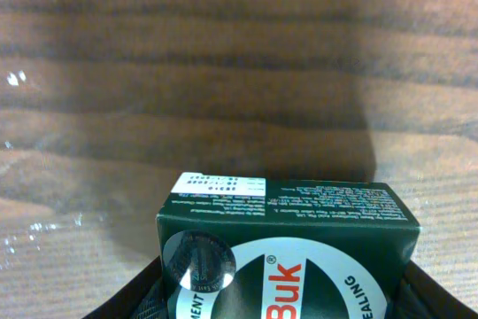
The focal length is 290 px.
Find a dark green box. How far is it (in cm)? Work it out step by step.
Pixel: (319, 236)
Endpoints: (160, 245), (414, 245)
Apparent size = 414 - 160 = 254 px
Physical size ≈ 6.0 cm
Depth = focal length × physical size / apparent size = 290 × 6.0 / 254 = 6.9 cm
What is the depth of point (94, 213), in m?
0.088
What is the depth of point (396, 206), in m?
0.076
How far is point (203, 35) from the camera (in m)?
0.073
